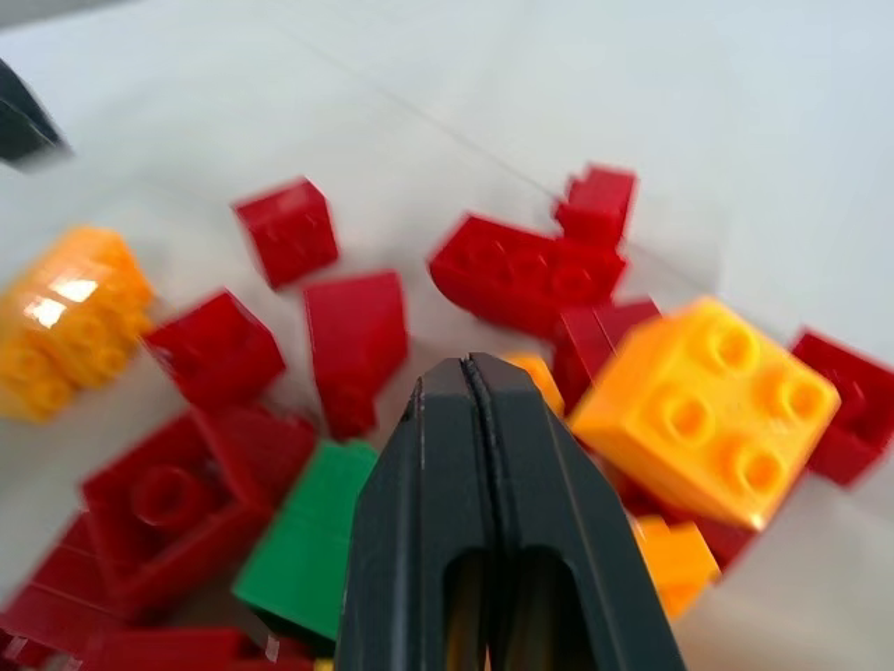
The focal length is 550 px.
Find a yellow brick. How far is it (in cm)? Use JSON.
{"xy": [703, 408], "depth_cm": 11.0}
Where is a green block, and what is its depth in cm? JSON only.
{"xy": [294, 573], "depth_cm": 10.9}
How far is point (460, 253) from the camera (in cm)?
18.5
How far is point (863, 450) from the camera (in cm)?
13.4
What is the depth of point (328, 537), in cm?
11.3
